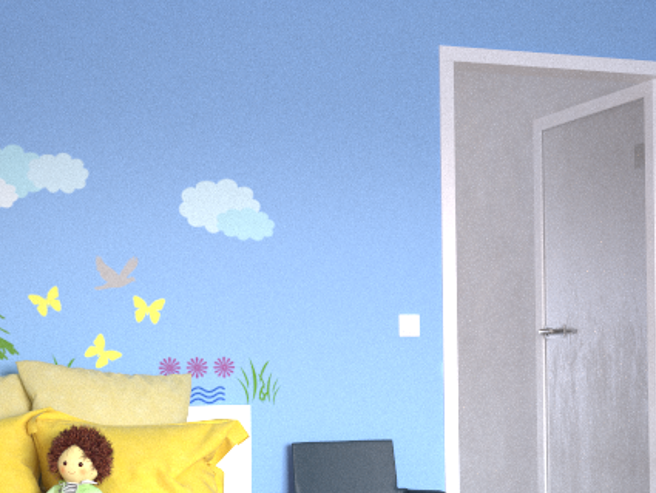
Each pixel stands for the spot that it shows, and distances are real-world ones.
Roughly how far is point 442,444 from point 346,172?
3.48ft

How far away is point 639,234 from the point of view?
5575 millimetres

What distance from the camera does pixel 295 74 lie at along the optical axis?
16.4 ft

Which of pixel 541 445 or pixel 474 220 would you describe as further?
pixel 474 220

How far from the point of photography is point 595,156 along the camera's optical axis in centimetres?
590

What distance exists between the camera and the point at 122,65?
15.7ft

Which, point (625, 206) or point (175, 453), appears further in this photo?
point (625, 206)

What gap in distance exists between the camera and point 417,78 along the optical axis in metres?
5.13

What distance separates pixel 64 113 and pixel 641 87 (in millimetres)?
2342

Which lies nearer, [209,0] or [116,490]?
[116,490]

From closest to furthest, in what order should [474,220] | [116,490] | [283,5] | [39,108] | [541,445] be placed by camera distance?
1. [116,490]
2. [39,108]
3. [283,5]
4. [541,445]
5. [474,220]

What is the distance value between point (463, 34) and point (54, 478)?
2.32 meters

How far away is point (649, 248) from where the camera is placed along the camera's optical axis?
5495 millimetres

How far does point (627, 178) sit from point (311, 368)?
1674 millimetres

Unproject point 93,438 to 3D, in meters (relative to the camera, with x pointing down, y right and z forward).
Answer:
(0.54, -0.66, 3.81)

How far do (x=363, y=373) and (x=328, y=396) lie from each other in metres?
0.16

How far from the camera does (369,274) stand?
197 inches

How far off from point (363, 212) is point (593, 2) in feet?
4.19

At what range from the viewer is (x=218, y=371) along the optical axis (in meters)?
4.79

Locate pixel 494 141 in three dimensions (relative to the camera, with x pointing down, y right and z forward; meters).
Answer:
(-0.54, 0.87, 7.19)

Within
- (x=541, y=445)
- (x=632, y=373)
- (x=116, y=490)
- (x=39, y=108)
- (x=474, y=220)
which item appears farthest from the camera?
(x=474, y=220)

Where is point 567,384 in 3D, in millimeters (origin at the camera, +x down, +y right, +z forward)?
(611, 1066, 6036)

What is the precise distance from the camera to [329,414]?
16.1 feet
